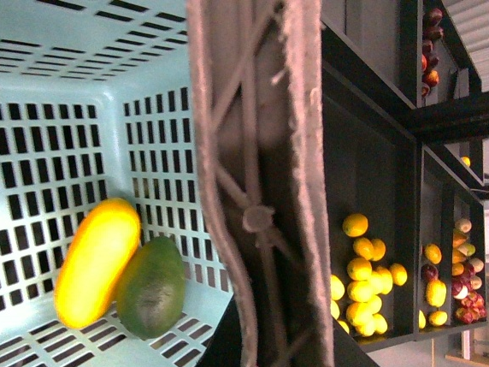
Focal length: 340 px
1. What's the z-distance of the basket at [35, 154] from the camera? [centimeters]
That's 28.1 cm.
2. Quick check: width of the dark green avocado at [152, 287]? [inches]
2.2 in or so.
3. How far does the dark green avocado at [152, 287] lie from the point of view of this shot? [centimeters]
Around 28.1 cm.
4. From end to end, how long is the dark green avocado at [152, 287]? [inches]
I'd guess 3.6 in.
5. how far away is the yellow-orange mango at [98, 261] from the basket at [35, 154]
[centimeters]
About 10.4 cm apart.
